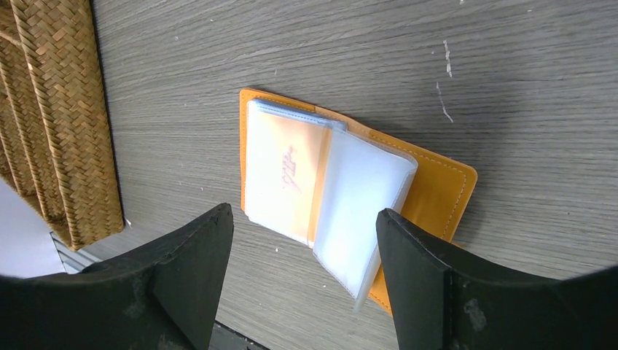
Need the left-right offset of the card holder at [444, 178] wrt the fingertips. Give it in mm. right 68mm
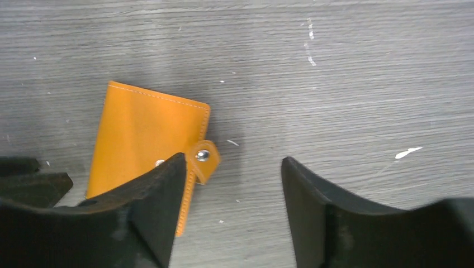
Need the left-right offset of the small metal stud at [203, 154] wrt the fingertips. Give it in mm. left 23mm
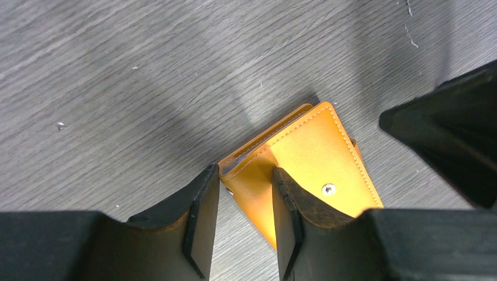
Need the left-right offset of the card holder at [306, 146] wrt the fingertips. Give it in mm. right 37mm
